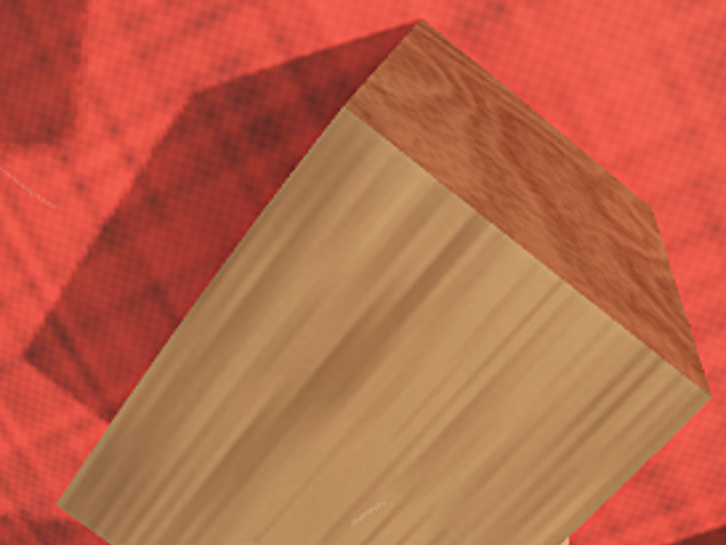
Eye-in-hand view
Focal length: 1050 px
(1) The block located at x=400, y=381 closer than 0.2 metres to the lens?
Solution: Yes
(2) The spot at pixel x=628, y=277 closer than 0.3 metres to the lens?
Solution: Yes
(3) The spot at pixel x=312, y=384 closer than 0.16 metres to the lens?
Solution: Yes
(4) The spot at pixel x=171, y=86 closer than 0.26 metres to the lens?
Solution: Yes
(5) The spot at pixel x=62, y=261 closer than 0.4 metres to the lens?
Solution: Yes
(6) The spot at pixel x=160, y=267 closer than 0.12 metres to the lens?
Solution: No
